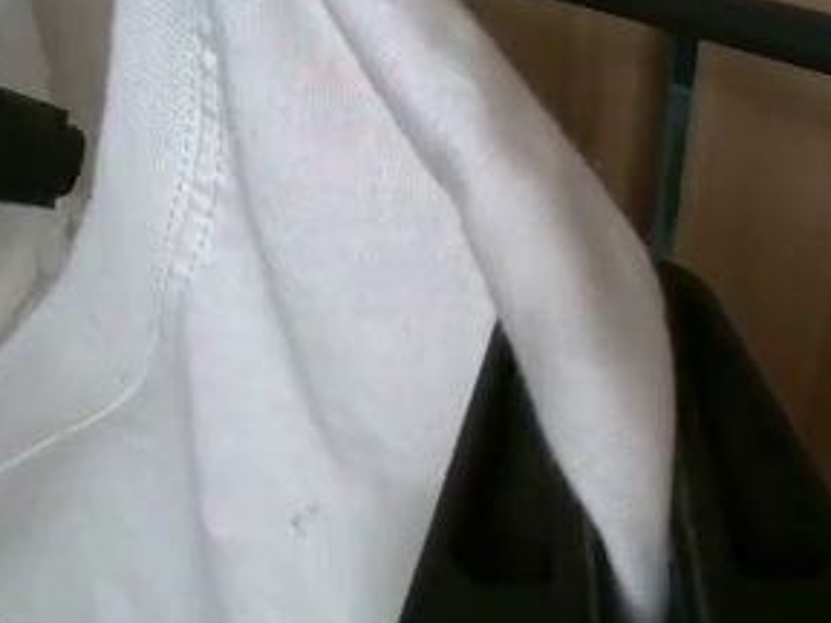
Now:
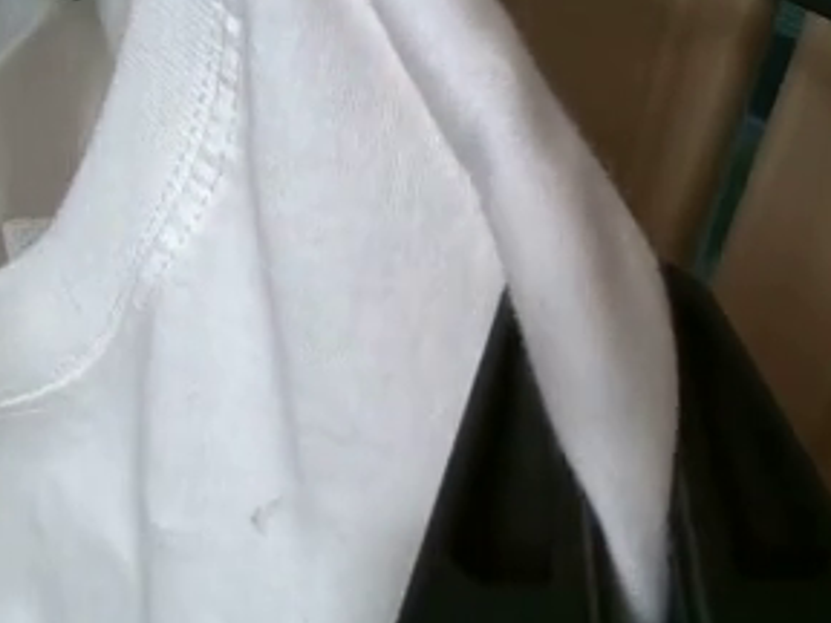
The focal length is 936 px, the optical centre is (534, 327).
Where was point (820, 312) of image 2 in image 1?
[784, 316]
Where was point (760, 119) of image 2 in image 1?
[681, 139]
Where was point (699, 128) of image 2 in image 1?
[624, 159]
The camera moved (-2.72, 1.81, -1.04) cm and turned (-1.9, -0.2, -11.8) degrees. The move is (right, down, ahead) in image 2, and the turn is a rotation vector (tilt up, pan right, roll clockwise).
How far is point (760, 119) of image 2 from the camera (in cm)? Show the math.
Match in image 1: (681, 139)
Lens distortion: small
Without the rotation = (681, 139) rotated by (1.9, 0.2, 11.8) degrees = (724, 141)
Disparity in x = 724 − 760 = -36 px
Pixels from centre = 724 − 534 = 190 px
Depth = (focal length × move right − pixels from centre × move ahead) ÷ disparity = (936 × (-2.72) − 190 × (-1.04)) ÷ (-36) = (-2545.92 − (-197.6)) ÷ (-36) = -2348.32 ÷ (-36) = 65.2 cm
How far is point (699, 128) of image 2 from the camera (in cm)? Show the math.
Match in image 1: (624, 159)
Lens distortion: small
Without the rotation = (624, 159) rotated by (1.9, 0.2, 11.8) degrees = (664, 149)
Disparity in x = 664 − 699 = -35 px
Pixels from centre = 664 − 534 = 130 px
Depth = (focal length × move right − pixels from centre × move ahead) ÷ disparity = (936 × (-2.72) − 130 × (-1.04)) ÷ (-35) = (-2545.92 − (-135.2)) ÷ (-35) = -2410.72 ÷ (-35) = 68.9 cm
